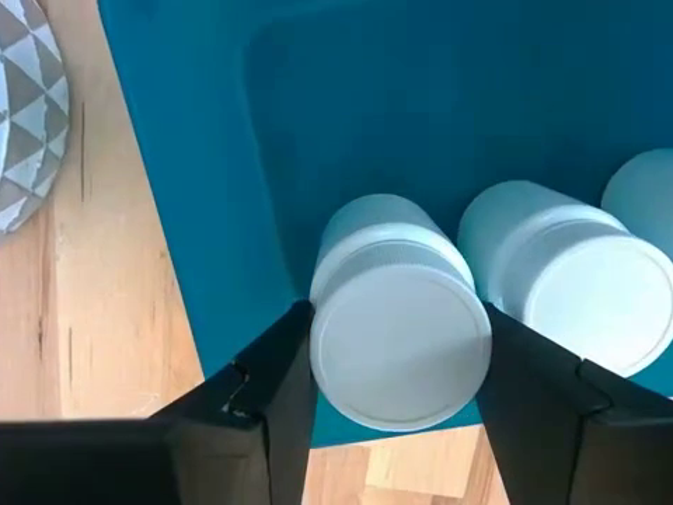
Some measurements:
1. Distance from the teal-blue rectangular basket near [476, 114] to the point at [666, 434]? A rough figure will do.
The distance is about 0.13 m.
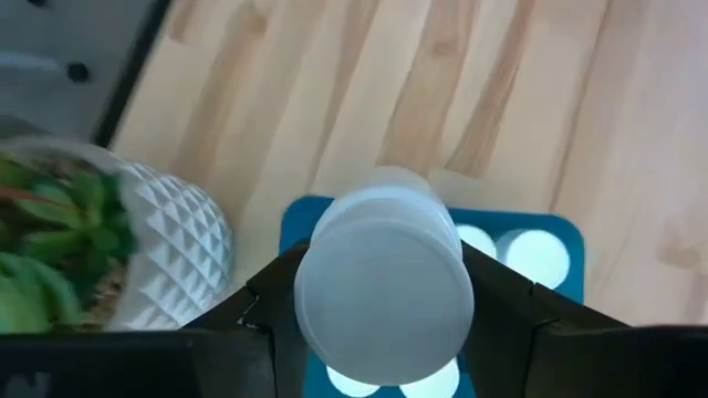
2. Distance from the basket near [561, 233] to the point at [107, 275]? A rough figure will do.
The distance is about 0.25 m.
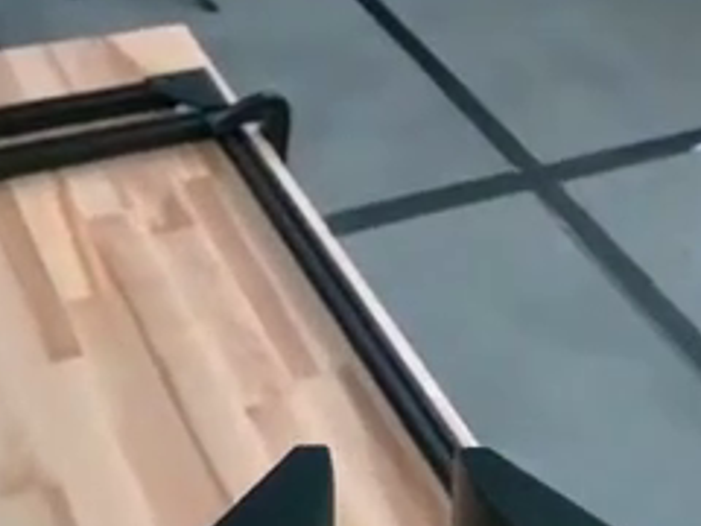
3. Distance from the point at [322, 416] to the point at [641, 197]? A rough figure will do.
The distance is about 1.90 m.
